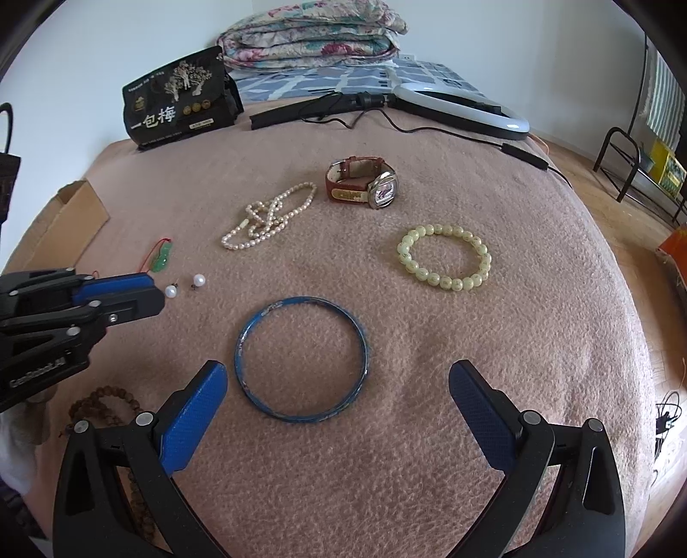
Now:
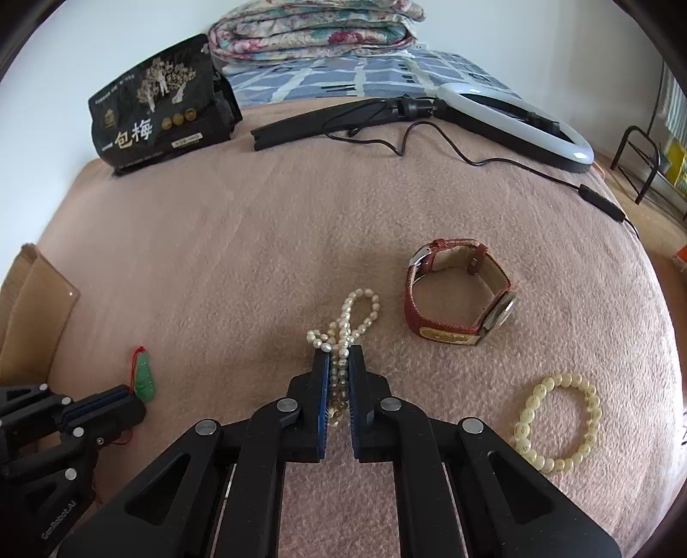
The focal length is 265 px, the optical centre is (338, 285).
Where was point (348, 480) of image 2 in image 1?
[276, 267]
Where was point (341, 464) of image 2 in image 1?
[272, 258]
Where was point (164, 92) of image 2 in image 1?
[187, 87]
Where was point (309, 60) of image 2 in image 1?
[304, 69]
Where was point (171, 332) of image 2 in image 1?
[184, 215]
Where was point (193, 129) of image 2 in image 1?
[207, 115]
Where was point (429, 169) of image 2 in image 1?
[367, 134]
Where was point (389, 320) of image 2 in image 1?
[317, 196]
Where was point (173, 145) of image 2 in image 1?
[190, 127]
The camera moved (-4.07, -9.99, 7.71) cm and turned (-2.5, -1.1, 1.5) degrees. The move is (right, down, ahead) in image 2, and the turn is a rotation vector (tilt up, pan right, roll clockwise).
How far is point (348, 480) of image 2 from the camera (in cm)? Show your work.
Same point in image 1: (276, 267)
Lens distortion: too large to triangulate
Depth: about 8.9 cm
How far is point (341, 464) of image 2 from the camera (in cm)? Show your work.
Same point in image 1: (272, 258)
Lens distortion: too large to triangulate
Depth: about 9.4 cm
